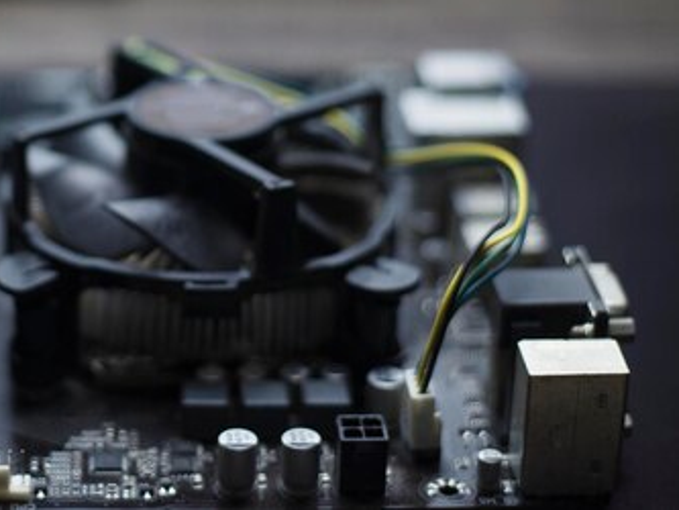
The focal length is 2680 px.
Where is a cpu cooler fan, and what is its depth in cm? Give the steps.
Location: (200, 223)
Edges: (1, 264), (396, 194)
Span in the image = √((396 − 1)² + (264 − 194)²) = 401 px
True span ≈ 8.1 cm
Distance from the camera = focal length × true span / span in the image = 2680 × 8.1 / 401 = 54.1 cm
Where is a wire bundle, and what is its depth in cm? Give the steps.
Location: (486, 247)
Edges: (425, 390), (490, 143)
Span in the image = √((490 − 425)² + (390 − 143)²) = 255 px
True span ≈ 5.0 cm
Distance from the camera = focal length × true span / span in the image = 2680 × 5.0 / 255 = 52.5 cm
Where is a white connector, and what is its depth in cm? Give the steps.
Location: (419, 419)
Edges: (408, 370), (427, 453)
Span in the image = √((427 − 408)² + (453 − 370)²) = 85 px
True span ≈ 1.7 cm
Distance from the camera = focal length × true span / span in the image = 2680 × 1.7 / 85 = 53.6 cm
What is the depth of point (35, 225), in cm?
55.4
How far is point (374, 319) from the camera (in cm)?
53.6
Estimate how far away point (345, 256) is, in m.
0.54
